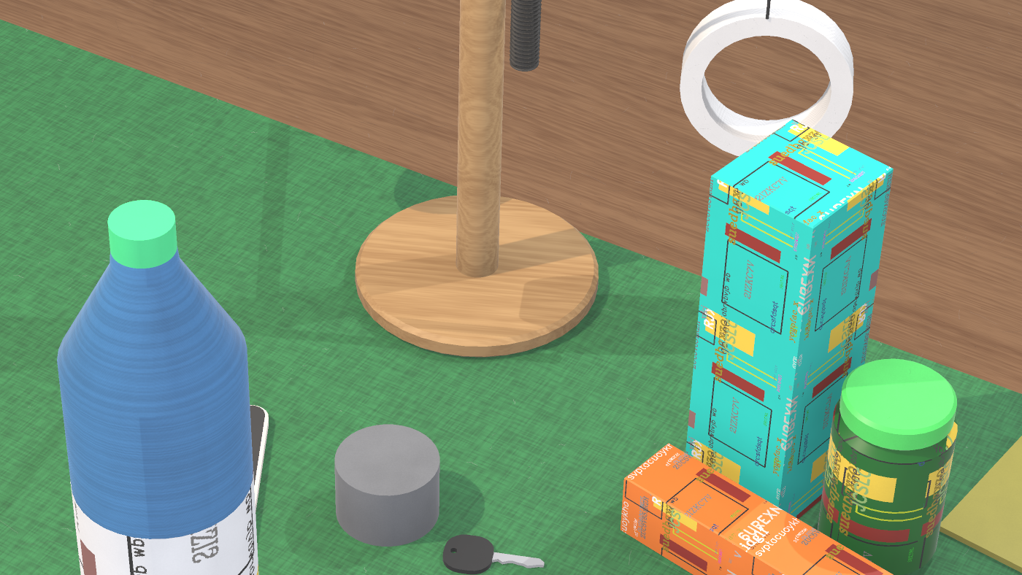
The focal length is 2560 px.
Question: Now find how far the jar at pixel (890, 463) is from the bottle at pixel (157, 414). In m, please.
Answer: 0.41 m.

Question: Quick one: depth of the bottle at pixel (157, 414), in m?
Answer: 1.16 m.

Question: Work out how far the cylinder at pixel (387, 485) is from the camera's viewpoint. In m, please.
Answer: 1.41 m.

